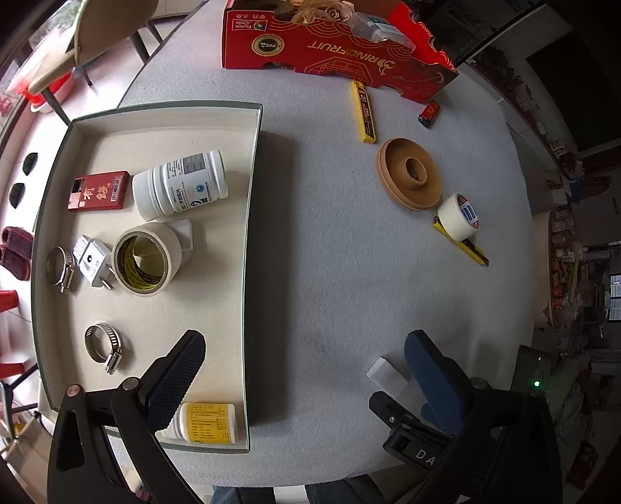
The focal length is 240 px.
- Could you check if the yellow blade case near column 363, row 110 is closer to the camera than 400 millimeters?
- Yes
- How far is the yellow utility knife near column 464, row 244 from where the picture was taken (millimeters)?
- 249 millimeters
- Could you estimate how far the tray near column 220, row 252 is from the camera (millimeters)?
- 181 millimeters
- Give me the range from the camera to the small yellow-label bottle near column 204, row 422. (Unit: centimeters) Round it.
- 14 centimeters
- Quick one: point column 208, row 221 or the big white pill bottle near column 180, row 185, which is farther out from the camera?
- Point column 208, row 221
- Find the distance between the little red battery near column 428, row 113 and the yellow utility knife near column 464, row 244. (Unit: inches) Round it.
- 8 inches
